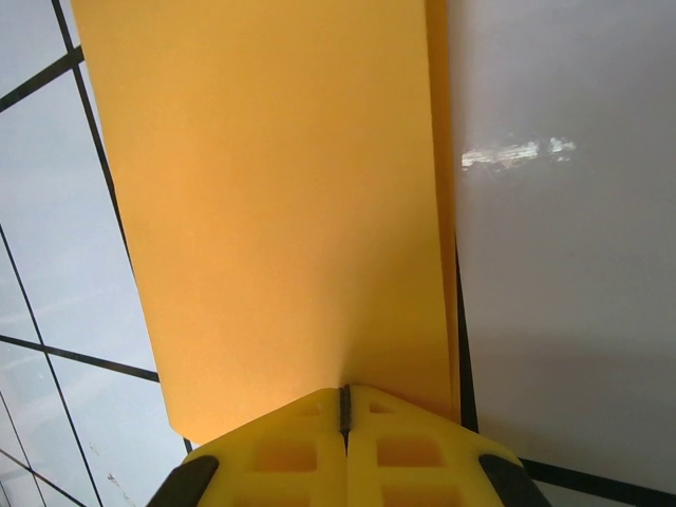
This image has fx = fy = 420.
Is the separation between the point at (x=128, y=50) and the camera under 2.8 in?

no

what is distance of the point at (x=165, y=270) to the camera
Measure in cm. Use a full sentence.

The point at (x=165, y=270) sits 11.4 cm from the camera.

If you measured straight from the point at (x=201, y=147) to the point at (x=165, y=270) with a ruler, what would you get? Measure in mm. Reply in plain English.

Straight-line distance, the point at (x=201, y=147) to the point at (x=165, y=270): 39 mm.

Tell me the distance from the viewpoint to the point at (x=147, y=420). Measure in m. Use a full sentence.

The camera is separated from the point at (x=147, y=420) by 0.155 m.

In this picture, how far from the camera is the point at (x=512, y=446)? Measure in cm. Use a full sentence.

The camera is separated from the point at (x=512, y=446) by 7.5 cm.

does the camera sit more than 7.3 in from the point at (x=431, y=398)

no

